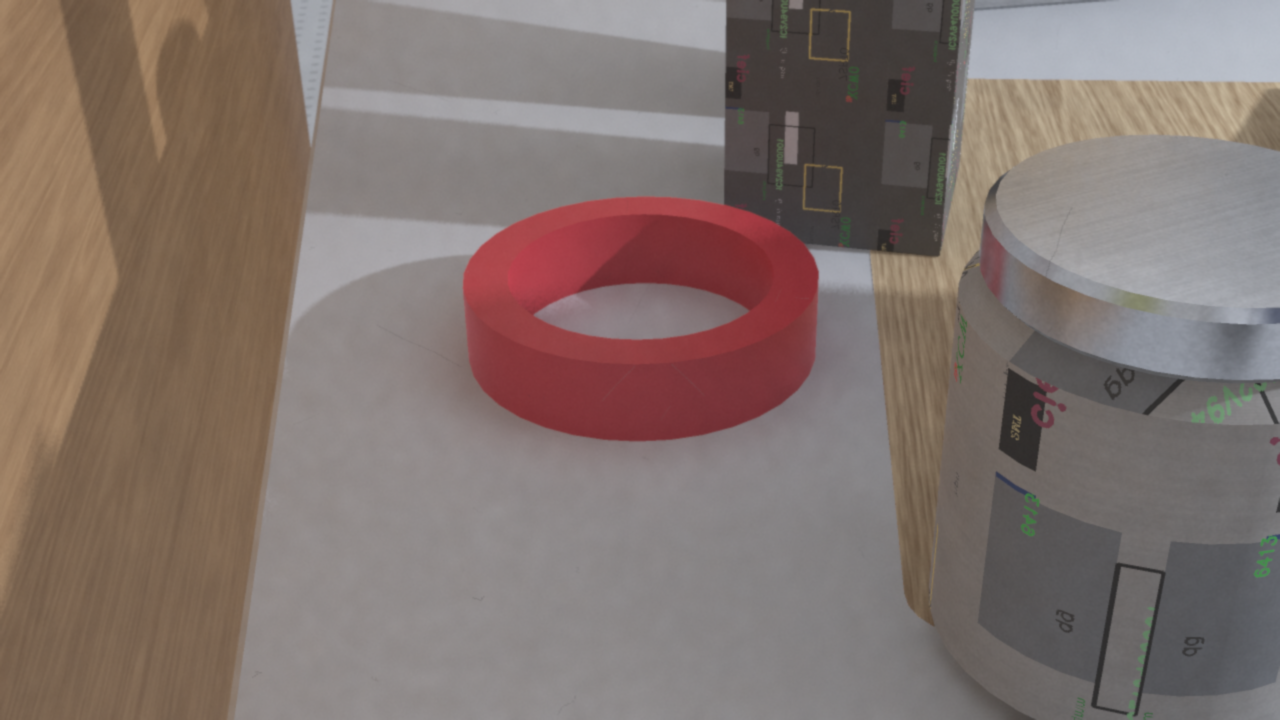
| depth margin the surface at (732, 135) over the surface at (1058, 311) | 22.2 cm |
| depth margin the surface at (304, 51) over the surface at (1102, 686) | 232.0 cm |
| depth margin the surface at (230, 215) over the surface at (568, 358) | 43.1 cm |
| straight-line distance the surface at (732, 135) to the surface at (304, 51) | 224.8 cm |
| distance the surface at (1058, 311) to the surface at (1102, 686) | 7.8 cm |
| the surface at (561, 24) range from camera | 70.5 cm |
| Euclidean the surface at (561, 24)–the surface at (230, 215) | 23.9 cm |
